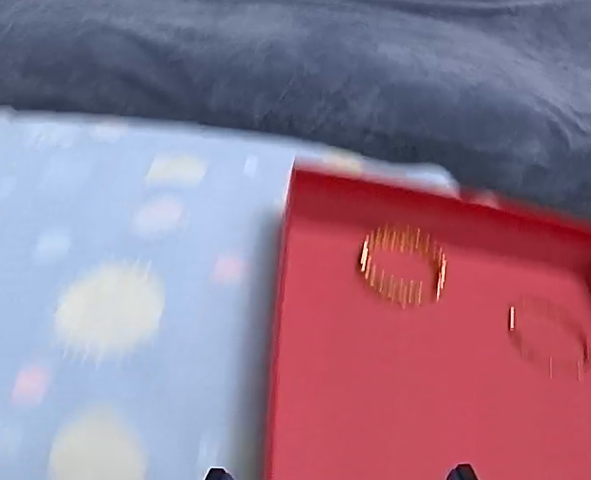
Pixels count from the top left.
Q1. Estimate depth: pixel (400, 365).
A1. 11.0 in

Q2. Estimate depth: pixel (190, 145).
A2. 16.8 in

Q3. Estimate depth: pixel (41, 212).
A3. 13.4 in

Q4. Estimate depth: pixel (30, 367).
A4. 9.6 in

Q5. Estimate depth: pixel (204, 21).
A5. 33.1 in

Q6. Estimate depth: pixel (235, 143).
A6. 17.3 in

